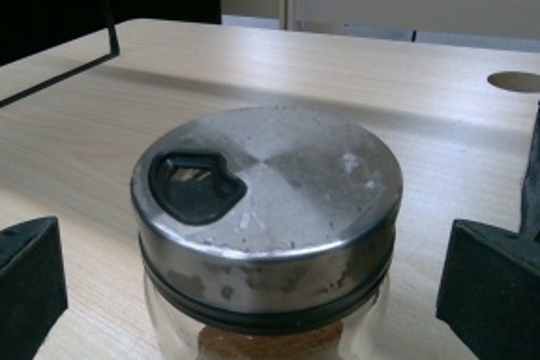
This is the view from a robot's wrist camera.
### Measure the width of the metal shaker lid from the image. Give it in centimetres.
4.6 centimeters

